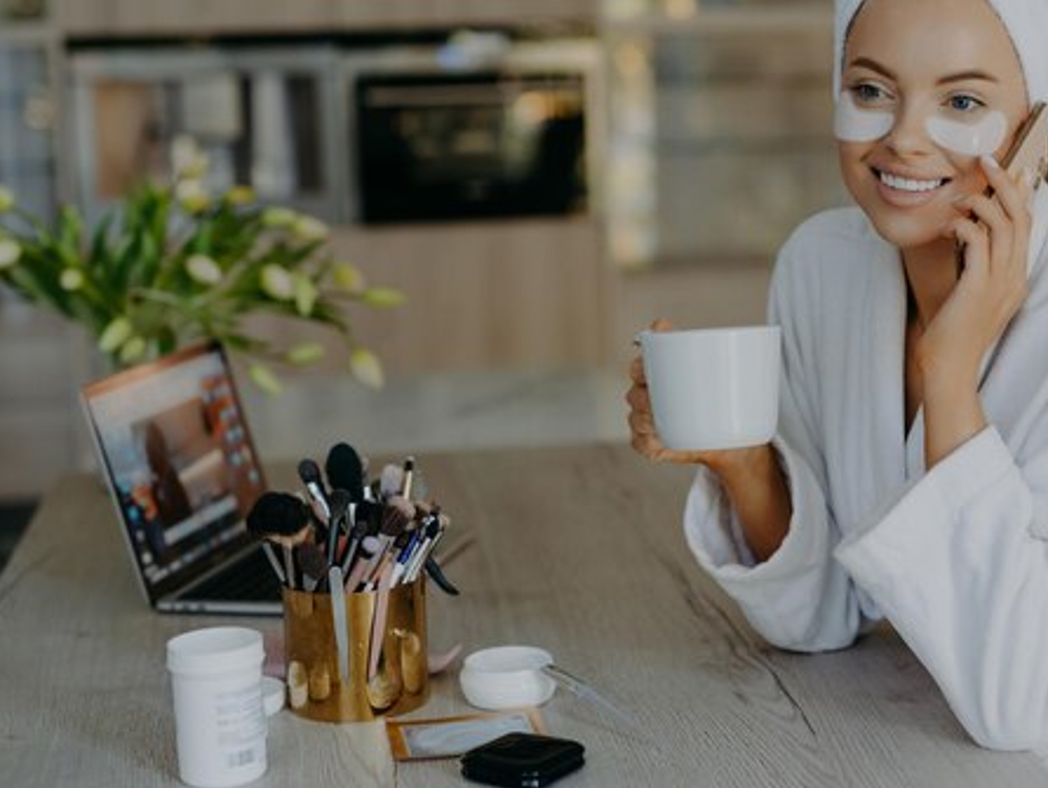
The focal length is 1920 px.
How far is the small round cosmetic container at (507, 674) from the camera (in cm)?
142.5
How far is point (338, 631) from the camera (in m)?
1.386
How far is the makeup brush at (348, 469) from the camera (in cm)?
148.0
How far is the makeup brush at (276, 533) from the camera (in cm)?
137.2
